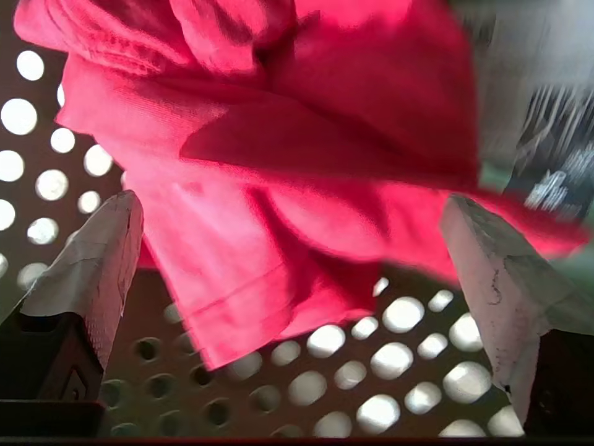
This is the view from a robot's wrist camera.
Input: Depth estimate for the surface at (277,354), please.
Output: 235 mm
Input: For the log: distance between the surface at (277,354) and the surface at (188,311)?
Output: 58 mm
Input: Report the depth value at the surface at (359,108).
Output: 155 mm
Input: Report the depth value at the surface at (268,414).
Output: 214 mm
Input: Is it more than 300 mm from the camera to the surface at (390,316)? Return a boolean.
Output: false
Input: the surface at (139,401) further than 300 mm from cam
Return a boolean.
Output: false
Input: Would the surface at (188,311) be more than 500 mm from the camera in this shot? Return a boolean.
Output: false
